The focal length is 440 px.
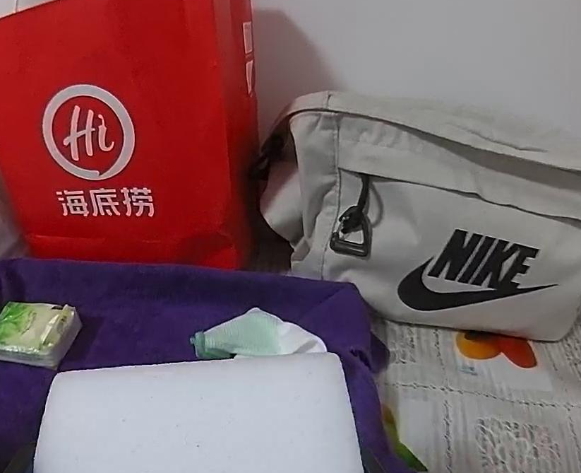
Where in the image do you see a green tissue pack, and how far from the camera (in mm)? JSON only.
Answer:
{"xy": [32, 335], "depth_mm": 295}

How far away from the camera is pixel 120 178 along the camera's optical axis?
1.115ft

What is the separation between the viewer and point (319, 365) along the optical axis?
10.8 cm

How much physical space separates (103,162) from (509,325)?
1.224ft

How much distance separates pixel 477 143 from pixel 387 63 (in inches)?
5.42

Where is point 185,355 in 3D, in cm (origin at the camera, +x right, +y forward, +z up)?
(-8.1, 32.0, -9.2)

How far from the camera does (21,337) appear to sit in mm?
293

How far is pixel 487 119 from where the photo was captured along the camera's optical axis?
0.36 m

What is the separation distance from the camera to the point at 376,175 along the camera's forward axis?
0.33 m

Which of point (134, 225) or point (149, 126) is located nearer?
point (149, 126)

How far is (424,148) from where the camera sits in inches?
12.69

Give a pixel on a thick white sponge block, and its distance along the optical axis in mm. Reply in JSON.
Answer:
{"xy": [198, 448], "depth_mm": 87}

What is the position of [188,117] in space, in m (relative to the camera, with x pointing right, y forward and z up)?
(-0.072, 0.313, 0.091)

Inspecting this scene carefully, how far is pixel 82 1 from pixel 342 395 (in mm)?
317

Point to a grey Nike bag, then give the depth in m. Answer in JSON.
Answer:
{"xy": [449, 215], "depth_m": 0.322}

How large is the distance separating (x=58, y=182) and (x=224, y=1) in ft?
0.69

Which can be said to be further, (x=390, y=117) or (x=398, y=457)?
(x=390, y=117)

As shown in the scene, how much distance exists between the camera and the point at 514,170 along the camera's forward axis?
0.32 metres

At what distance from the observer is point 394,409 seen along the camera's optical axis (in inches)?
11.63

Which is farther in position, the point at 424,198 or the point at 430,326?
the point at 430,326
